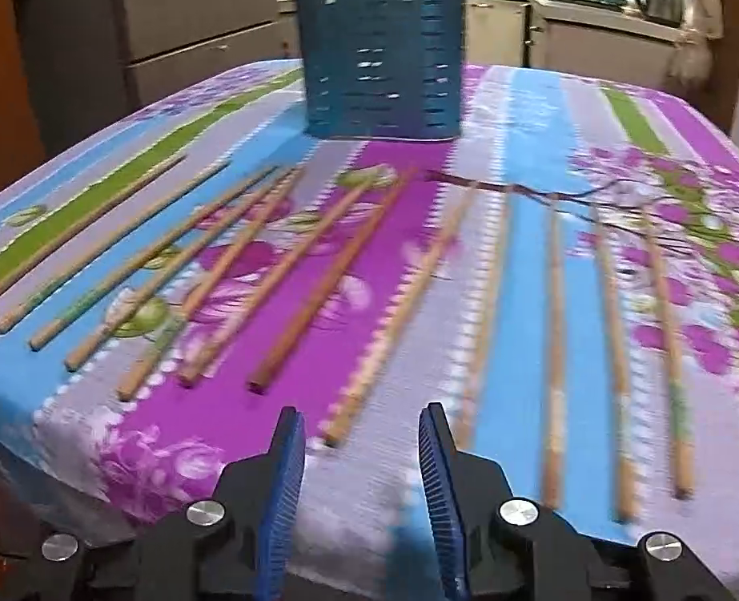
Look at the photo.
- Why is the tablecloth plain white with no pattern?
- The tablecloth is not plain white; it has multicolored stripes and floral designs.
- Which is closest to the camera between the spot at pixel [506, 37] and the spot at pixel [364, 344]? Answer in a sentence.
- Out of the spot at pixel [506, 37] and the spot at pixel [364, 344], closest to the camera is the spot at pixel [364, 344].
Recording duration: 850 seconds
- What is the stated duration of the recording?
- 850 seconds
- What's the z-distance of the spot at pixel [605, 126] from the camera? [millimeters] Answer in a sentence.
- Looking through the camera, the spot at pixel [605, 126] is about 462 millimetres away.
- I want to know how far the point at [591, 15] is from the camera. [millimeters] Answer in a sentence.
- From the lens, the point at [591, 15] is about 1266 millimetres away.
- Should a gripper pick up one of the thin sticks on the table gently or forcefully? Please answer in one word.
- Gently
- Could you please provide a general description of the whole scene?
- A set of thin, brownish sticks is spread out in a fan-like row on a table covered with a colorful striped and floral cloth. A perforated container stands toward the far side of the table, with cabinets in the background. Two dark gripper fingers are visible in the foreground.
